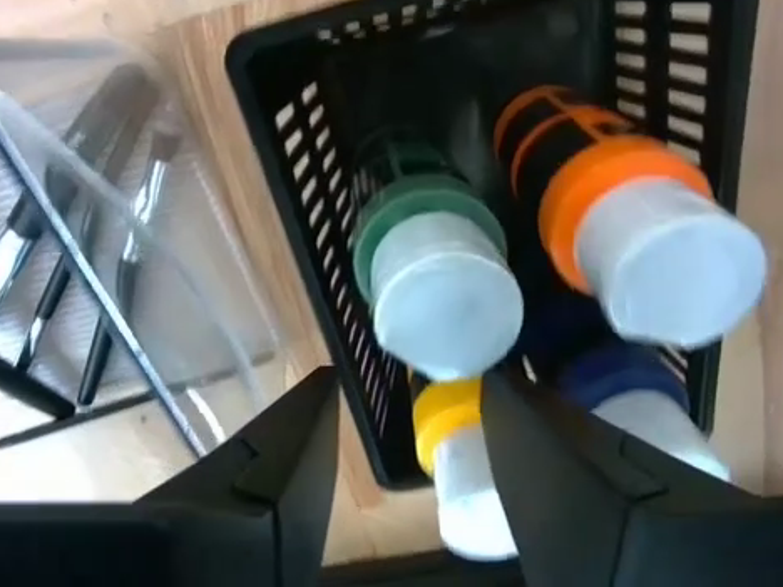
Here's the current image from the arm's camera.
the black basket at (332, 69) camera depth: 16.5 cm
lateral move to align with the black basket: 2.0 cm to the left
